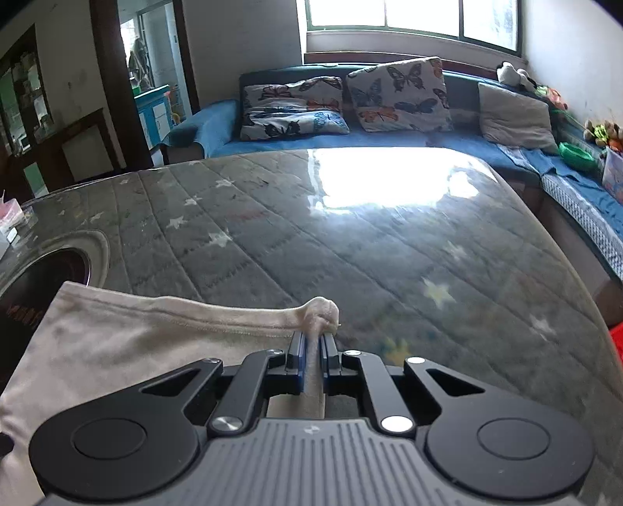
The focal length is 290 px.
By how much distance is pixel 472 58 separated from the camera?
1.738m

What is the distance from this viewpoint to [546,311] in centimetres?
16.7

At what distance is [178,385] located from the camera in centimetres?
7.7

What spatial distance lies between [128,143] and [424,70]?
2418mm

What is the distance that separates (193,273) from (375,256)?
15.2 cm

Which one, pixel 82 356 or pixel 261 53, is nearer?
pixel 82 356

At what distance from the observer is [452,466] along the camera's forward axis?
0.137 ft

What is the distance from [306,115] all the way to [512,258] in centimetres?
149.3

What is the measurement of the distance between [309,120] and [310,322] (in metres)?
1.493

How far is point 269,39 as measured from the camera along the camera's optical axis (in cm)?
143.3

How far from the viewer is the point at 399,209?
0.275 m

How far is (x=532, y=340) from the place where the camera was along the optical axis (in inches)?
6.00

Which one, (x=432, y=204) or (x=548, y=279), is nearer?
(x=548, y=279)

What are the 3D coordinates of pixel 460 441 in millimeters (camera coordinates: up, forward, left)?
(-37, 48, -32)

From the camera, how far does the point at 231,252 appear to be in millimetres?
246

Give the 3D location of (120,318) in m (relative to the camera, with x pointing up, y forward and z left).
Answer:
(-0.033, 0.167, 0.133)

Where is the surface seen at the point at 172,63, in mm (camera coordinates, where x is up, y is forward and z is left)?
(3007, 3023, 2036)

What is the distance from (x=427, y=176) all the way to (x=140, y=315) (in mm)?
336

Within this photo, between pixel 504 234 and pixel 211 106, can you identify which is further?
pixel 211 106

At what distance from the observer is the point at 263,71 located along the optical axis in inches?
60.27

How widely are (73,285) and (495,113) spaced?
2121mm

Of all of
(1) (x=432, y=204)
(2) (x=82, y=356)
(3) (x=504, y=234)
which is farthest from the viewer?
(1) (x=432, y=204)

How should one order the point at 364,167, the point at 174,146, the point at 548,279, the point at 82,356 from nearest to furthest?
the point at 82,356 < the point at 548,279 < the point at 364,167 < the point at 174,146
